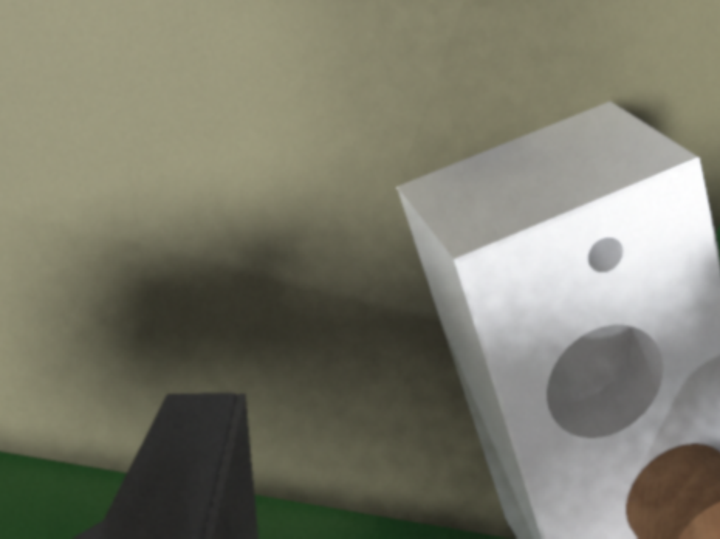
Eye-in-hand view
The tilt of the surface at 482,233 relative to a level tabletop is 90°.
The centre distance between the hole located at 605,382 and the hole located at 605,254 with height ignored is 0.8 inches.
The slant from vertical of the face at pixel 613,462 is 90°.
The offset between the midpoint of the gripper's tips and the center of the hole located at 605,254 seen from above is 1.1 inches.
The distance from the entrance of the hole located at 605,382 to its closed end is 0.4 inches.
